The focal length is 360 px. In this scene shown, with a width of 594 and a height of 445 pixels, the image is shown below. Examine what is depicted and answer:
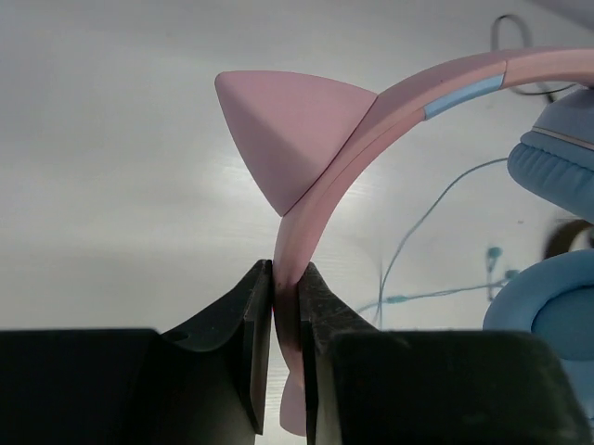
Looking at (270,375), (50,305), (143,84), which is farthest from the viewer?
(270,375)

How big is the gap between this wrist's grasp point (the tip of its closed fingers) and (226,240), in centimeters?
23.7

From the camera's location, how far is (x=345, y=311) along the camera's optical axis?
0.091 meters

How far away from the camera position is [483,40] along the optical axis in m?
0.526

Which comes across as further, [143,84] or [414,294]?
[414,294]

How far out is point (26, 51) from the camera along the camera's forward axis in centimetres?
31.6

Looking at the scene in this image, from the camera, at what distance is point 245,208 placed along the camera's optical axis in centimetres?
38.5

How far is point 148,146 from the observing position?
351mm

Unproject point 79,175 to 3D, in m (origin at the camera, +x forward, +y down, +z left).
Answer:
(0.328, -0.047, 0.201)

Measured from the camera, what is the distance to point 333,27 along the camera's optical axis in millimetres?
433

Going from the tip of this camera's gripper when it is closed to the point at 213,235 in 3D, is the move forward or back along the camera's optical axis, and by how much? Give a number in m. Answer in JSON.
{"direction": "forward", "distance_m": 0.222}

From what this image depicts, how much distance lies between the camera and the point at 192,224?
0.364 meters

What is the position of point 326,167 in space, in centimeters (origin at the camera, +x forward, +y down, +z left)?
(11.0, -1.8, -0.8)

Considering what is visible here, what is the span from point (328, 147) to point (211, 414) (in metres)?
0.078

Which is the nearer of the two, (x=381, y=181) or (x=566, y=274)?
(x=566, y=274)

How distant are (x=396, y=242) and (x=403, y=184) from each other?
0.243 ft

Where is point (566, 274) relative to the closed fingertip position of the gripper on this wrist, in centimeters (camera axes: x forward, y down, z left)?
(1.3, 0.5, -12.6)

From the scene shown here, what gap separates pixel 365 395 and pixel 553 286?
0.171 m

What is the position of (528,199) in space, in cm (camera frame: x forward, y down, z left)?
(55.0, -4.3, -35.0)

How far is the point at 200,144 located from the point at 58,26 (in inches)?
6.25

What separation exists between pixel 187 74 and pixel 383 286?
32.5 centimetres

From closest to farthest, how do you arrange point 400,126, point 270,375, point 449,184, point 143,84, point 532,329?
point 400,126, point 532,329, point 143,84, point 270,375, point 449,184

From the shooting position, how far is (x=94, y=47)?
0.336m

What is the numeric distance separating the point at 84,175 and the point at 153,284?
11.8 cm

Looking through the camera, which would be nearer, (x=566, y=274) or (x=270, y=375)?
(x=566, y=274)

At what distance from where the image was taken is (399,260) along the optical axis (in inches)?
18.01

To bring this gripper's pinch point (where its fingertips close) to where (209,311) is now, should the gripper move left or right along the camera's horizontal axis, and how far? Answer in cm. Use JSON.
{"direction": "left", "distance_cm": 1.7}
